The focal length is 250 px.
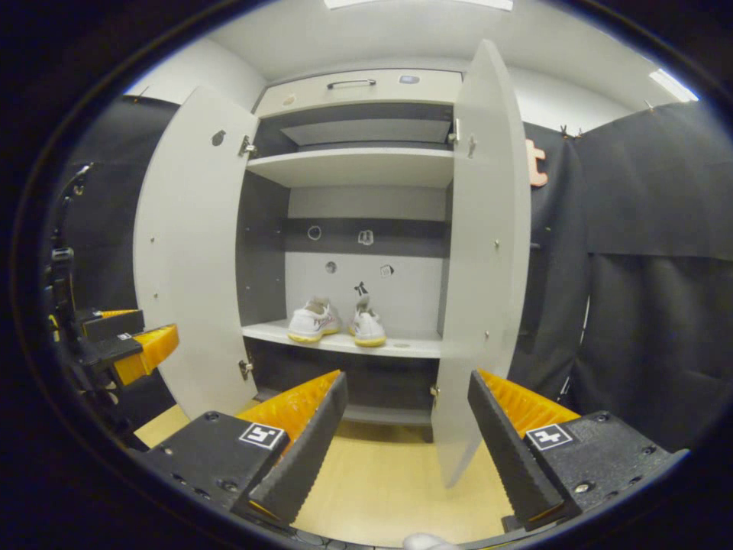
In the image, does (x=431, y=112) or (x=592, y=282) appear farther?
(x=592, y=282)

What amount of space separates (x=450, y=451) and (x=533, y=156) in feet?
4.15

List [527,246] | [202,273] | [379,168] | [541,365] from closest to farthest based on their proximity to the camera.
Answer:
[527,246] → [202,273] → [379,168] → [541,365]

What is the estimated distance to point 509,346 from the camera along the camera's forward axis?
18.3cm

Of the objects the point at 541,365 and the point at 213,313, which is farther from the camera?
the point at 541,365

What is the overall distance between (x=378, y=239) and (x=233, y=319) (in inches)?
18.98

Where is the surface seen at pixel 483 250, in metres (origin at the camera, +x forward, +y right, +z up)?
(0.252, 0.131, 0.033)

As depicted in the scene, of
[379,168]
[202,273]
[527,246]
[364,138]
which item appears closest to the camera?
[527,246]

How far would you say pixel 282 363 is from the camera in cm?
72.2

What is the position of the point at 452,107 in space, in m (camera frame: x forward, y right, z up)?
(0.413, 0.175, 0.445)

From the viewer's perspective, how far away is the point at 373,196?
725mm

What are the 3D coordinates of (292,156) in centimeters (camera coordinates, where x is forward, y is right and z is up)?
(47.6, -17.9, 30.0)

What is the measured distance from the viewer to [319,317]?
50.9 cm

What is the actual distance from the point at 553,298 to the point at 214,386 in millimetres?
1285

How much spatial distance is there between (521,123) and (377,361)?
783 millimetres

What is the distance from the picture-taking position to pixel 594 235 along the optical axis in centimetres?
73.1

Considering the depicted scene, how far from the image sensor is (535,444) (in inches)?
1.96

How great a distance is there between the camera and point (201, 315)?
1.303ft

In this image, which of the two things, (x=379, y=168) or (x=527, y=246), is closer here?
(x=527, y=246)

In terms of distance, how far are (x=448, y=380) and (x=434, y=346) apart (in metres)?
0.13

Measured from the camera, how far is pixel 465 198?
0.34m

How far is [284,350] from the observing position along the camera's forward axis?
0.75 m

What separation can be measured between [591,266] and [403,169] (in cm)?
100.1
